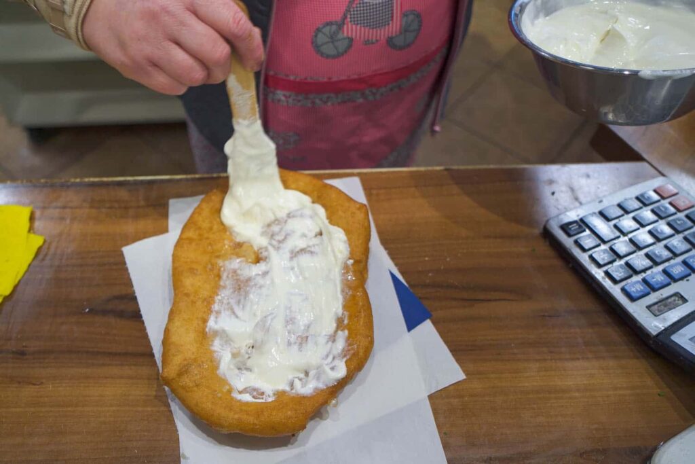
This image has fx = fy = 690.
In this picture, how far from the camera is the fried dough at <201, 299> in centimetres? 58.1 centimeters
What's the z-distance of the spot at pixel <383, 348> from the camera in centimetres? 58.9 centimeters
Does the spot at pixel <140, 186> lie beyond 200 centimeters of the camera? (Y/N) N
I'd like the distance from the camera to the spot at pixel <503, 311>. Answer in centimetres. 61.3 centimeters
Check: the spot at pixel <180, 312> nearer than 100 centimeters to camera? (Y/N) Y
